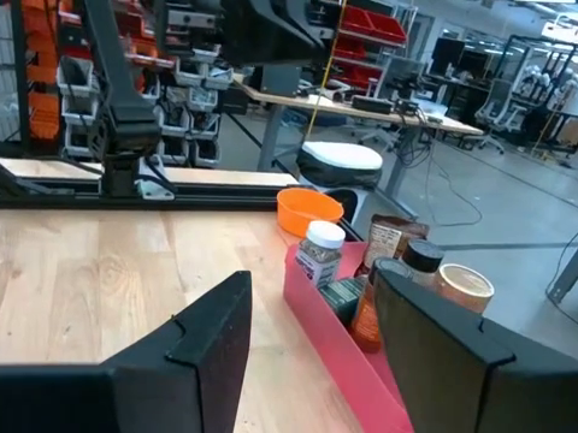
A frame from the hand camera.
Which is further into the scene, the spot at pixel x=453, y=233 or the spot at pixel x=370, y=411?
=> The spot at pixel x=453, y=233 is the more distant one.
distance from camera to the spot at pixel x=78, y=142?
=> About 6.8 ft.
The spot at pixel x=453, y=233 from the spot at pixel x=134, y=294, distance?
=> roughly 9.6 ft
which is nearer, the spot at pixel x=41, y=148 or the spot at pixel x=205, y=321
=> That's the spot at pixel x=205, y=321.
Determine whether the spot at pixel x=134, y=294 or the spot at pixel x=164, y=128 is closer to the camera.
=> The spot at pixel x=134, y=294 is in front.
Judging from the image, how far is the spot at pixel x=164, y=128 from the spot at pixel x=370, y=411?
=> It comes to 6.9 ft.
